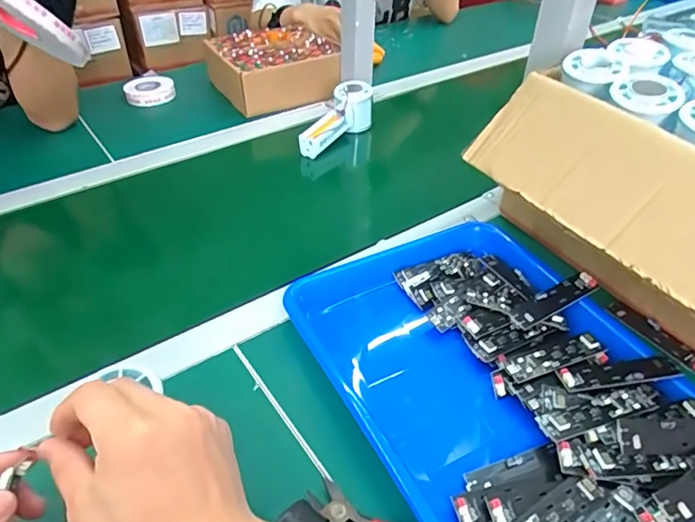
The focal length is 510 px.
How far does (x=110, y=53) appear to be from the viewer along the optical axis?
1.486 meters

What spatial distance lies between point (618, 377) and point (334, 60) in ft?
2.119

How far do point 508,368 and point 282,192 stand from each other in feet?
1.644

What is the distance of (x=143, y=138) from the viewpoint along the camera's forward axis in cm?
91.8

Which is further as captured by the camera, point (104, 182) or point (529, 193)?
point (104, 182)

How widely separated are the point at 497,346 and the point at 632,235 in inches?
5.39

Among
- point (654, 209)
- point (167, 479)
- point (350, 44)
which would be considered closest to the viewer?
point (167, 479)

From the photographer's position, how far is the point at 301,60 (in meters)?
0.825

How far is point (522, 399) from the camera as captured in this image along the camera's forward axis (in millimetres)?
399

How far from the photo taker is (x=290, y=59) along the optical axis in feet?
2.701

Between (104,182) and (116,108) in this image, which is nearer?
(104,182)

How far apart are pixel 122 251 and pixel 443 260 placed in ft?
1.714

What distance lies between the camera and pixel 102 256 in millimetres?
801

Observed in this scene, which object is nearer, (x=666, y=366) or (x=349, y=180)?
(x=666, y=366)

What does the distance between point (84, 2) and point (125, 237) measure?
102.4 cm

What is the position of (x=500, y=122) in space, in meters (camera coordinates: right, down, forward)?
(0.150, -0.136, 0.500)

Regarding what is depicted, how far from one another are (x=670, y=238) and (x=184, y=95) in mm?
792

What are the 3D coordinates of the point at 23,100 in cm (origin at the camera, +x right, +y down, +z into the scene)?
(-46.3, -22.9, 73.2)

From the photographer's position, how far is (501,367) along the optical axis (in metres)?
0.419

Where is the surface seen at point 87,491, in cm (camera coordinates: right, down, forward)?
(-13.2, 11.7, 26.1)

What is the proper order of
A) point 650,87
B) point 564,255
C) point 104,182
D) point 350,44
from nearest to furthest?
point 650,87 < point 564,255 < point 104,182 < point 350,44

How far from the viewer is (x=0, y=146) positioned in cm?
82.0

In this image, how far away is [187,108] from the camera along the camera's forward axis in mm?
908
